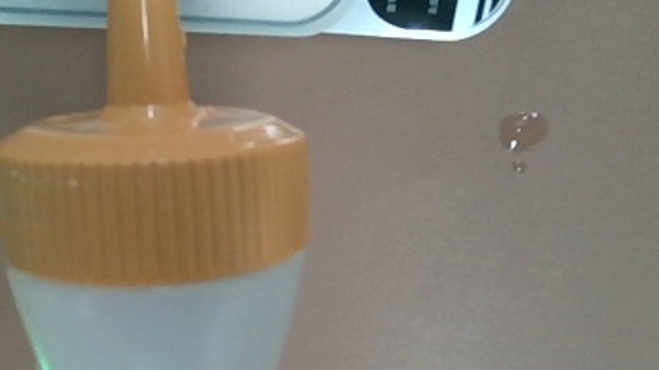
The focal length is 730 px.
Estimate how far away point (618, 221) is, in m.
0.31
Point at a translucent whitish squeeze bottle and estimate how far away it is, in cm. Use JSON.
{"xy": [155, 215], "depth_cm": 10.3}
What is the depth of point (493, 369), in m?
0.36
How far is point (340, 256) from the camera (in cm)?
33.7
